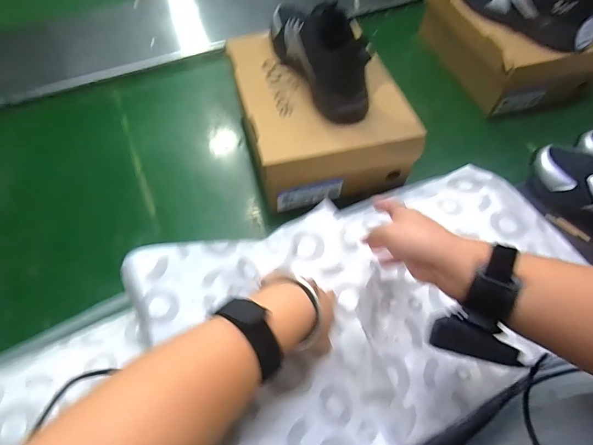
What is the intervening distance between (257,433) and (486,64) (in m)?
0.676

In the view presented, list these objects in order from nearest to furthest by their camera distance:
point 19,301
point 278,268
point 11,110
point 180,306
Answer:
point 180,306
point 278,268
point 19,301
point 11,110

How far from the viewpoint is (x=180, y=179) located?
23.51 inches

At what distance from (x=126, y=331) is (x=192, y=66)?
534 millimetres

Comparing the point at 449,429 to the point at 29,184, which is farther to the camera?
the point at 29,184

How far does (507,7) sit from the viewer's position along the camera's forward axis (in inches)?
23.54

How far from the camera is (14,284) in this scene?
502 mm

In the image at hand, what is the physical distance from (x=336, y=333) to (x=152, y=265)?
0.691ft

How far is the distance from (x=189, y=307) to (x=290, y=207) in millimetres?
262

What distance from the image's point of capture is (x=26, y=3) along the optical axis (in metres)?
1.615

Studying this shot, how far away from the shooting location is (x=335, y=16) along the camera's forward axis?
1.441 feet

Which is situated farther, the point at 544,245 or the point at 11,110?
the point at 11,110

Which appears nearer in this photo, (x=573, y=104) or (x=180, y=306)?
(x=180, y=306)

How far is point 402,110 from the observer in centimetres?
52.6

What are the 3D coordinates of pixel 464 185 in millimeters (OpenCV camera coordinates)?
(254, -56, 536)

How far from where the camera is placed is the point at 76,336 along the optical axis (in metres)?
0.425

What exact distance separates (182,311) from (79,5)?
1986mm

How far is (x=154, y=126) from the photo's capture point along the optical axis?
0.644m

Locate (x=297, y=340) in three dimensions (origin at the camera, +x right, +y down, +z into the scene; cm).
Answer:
(0.1, 9.0, 27.1)

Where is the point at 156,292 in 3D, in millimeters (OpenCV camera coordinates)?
(-133, 67, 338)

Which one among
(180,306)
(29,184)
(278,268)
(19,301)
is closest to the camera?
(180,306)

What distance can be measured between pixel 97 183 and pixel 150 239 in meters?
0.140

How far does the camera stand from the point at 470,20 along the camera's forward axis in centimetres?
63.7
